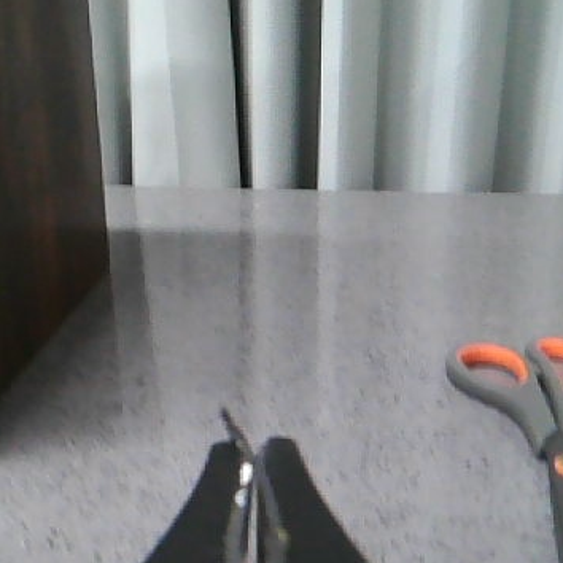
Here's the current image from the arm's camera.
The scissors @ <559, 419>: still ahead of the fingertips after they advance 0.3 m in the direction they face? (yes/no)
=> No
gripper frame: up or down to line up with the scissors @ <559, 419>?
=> Down
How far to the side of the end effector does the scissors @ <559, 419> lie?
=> Right by 0.133 m
